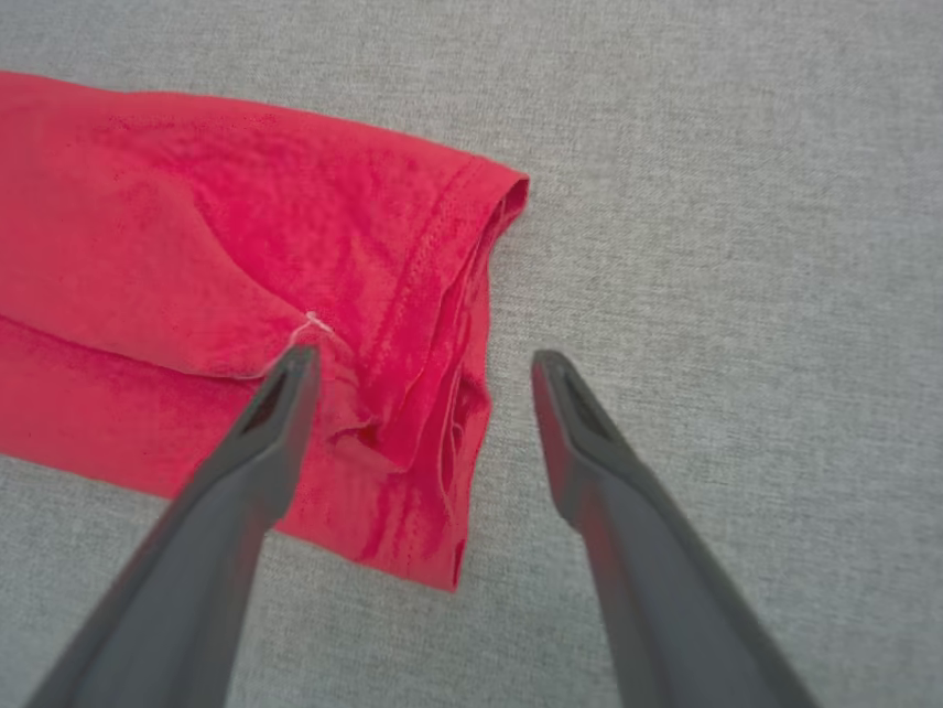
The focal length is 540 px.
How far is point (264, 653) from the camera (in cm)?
16.0
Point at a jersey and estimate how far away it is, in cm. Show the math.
Pixel: (85, 194)
Endpoints: (43, 465), (138, 92)
Size in pixels = √((138 - 43)² + (465 - 92)²) = 385 px
Real size ≈ 13.4 cm
Distance = focal length · real size / size in pixels = 540 · 13.4 / 385 = 18.8 cm
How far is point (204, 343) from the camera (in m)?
0.17
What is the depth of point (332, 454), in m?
0.16
